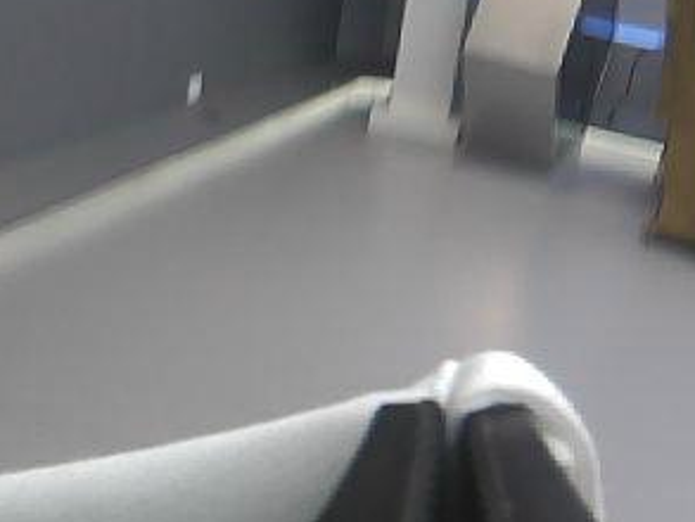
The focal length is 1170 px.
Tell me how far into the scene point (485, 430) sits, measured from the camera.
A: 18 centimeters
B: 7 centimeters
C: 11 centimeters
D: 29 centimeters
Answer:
C
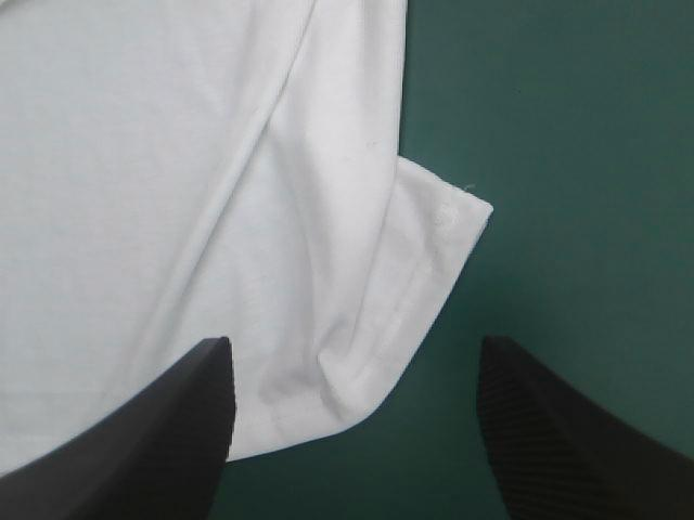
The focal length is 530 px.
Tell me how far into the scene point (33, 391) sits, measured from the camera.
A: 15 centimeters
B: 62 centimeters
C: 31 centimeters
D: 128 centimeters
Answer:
C
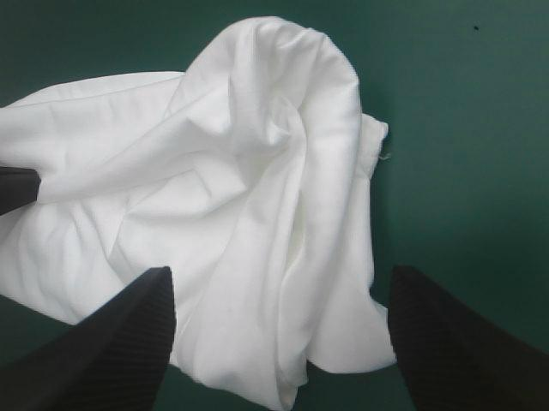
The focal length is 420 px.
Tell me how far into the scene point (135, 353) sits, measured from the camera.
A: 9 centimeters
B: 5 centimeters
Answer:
A
